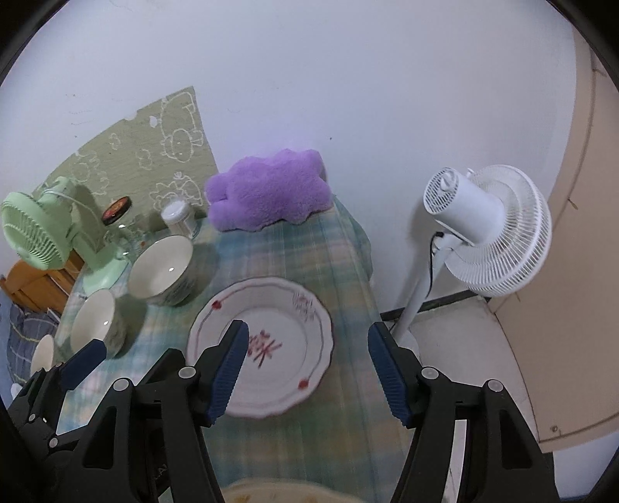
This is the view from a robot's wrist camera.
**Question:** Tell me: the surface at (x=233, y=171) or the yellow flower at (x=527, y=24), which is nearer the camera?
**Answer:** Not in the image

**Question:** Point to a red flower.
**Answer:** (x=261, y=344)

